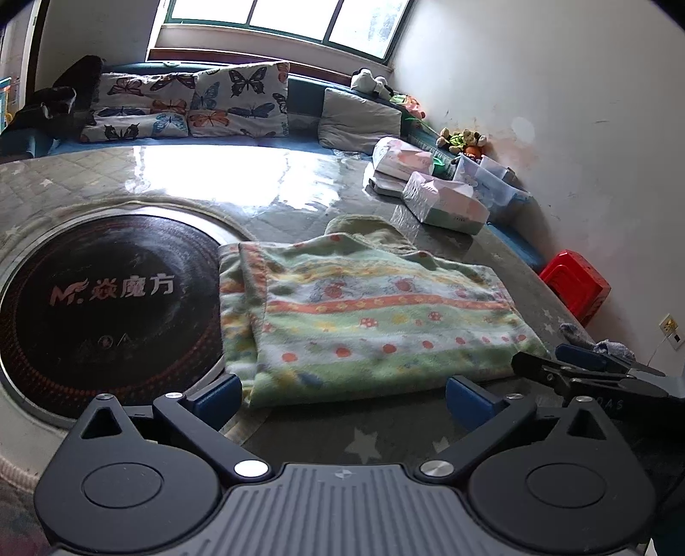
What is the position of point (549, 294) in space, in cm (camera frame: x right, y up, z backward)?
(34.5, 1.2, -45.9)

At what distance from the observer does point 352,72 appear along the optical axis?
2263 mm

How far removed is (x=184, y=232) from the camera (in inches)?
10.95

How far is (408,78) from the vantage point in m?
2.224

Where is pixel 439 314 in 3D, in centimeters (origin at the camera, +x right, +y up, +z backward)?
(8.0, -1.1, -26.4)

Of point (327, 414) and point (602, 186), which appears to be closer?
point (327, 414)

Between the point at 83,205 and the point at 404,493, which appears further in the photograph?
the point at 83,205

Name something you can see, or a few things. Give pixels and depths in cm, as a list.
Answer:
- red stool [576, 285]: 112.4 cm
- round black cooktop inset [99, 300]: 19.1 cm

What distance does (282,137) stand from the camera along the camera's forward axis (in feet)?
5.405

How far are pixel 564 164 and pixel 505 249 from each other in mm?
1382

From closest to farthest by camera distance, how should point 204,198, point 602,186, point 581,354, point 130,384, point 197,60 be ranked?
point 130,384, point 581,354, point 204,198, point 602,186, point 197,60

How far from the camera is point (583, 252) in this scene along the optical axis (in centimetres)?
131.9

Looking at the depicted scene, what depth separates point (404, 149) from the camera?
0.571m

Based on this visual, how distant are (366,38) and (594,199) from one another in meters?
2.352

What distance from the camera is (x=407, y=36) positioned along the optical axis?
2108mm

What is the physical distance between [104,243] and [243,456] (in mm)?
274

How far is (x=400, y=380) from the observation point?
0.205 m

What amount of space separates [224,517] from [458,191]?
1.623ft
